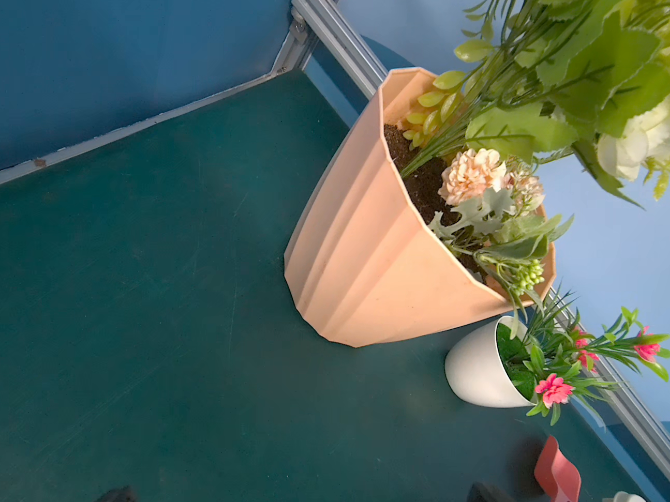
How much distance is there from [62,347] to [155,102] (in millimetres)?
265

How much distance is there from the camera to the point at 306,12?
458mm

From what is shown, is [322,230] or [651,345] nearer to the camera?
[322,230]

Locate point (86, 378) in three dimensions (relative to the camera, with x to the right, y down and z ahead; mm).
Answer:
(-175, 84, 220)

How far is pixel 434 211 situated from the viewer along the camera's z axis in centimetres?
28.1

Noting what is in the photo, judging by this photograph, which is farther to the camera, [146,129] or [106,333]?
[146,129]

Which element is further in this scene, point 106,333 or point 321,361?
point 321,361

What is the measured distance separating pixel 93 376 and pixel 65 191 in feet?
0.466

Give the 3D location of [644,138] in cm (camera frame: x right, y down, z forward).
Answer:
(15.3, -5.1, 19.7)

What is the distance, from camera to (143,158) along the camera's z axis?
0.318m

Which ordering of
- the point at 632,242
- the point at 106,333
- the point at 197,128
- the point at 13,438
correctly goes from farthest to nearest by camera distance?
the point at 632,242 → the point at 197,128 → the point at 106,333 → the point at 13,438

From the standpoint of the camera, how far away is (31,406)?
197 millimetres

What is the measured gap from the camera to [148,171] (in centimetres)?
31.5

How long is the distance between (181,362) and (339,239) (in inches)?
6.10

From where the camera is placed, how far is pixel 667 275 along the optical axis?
1.535ft

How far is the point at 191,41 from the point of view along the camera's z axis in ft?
1.198

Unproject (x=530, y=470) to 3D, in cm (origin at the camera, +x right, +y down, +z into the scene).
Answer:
(25.0, 26.6, 44.8)

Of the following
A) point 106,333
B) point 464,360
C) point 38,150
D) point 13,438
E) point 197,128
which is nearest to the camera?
point 13,438

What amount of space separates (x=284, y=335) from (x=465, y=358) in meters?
0.215

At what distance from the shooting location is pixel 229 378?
0.278 metres

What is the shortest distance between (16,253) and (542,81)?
35.3 centimetres

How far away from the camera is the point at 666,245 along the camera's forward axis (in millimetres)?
457

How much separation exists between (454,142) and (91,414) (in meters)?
0.312
